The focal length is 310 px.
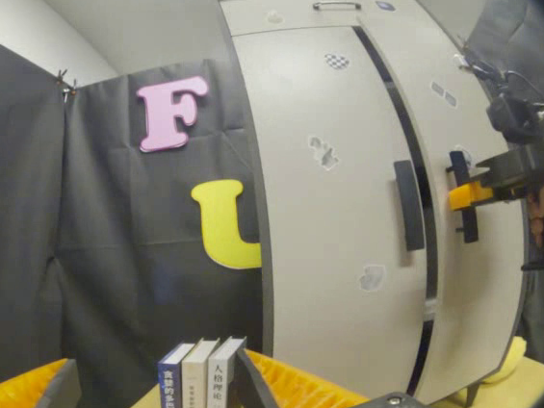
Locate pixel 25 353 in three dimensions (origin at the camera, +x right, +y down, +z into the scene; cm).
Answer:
(-66.5, 52.4, 58.2)

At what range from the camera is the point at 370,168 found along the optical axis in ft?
1.586

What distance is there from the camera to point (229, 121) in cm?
105.9

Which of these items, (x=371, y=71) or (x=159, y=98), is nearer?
(x=371, y=71)

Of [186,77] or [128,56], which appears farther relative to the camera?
[128,56]

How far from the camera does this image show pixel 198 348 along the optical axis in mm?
565

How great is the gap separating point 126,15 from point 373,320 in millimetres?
2516

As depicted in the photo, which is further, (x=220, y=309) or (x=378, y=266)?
(x=220, y=309)

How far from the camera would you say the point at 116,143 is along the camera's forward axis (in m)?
1.008

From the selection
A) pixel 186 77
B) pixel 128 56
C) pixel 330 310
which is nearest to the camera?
pixel 330 310

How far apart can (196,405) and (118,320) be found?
1.817 ft

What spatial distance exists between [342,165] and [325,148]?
0.039 meters

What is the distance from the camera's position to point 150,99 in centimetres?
107.4

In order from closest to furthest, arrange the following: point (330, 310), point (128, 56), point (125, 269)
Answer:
1. point (330, 310)
2. point (125, 269)
3. point (128, 56)

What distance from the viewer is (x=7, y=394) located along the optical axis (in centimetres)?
6.4

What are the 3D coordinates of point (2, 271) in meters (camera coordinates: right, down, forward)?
(-0.721, 0.225, 0.586)

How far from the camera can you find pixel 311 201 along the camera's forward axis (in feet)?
1.566

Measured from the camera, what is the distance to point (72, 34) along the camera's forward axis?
1613 mm

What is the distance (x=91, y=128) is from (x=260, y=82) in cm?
84.1

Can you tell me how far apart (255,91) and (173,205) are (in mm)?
598

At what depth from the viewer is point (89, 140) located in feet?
3.262

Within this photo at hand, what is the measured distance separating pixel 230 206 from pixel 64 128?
2.506 ft

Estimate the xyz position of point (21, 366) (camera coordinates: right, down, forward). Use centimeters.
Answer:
(-66.3, 56.3, 55.2)
